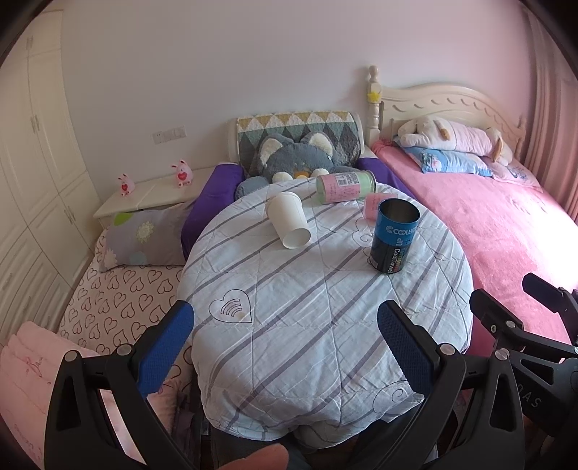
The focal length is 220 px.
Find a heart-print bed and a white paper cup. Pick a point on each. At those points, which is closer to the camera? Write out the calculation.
Heart-print bed: pixel (108, 300), depth ≈ 83.7 cm
White paper cup: pixel (288, 220), depth ≈ 38.7 cm
Comparison: 38.7 < 83.7
Closer to the camera: white paper cup
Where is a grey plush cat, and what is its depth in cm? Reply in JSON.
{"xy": [296, 159], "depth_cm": 101.7}
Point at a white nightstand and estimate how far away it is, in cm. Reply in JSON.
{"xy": [155, 195], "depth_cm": 121.9}
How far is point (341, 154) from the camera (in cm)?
112.1
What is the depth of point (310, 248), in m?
0.40
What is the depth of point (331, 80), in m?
1.05
